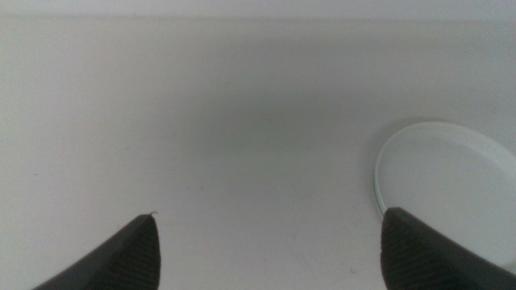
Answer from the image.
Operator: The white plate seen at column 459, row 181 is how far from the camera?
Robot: 43.4 cm
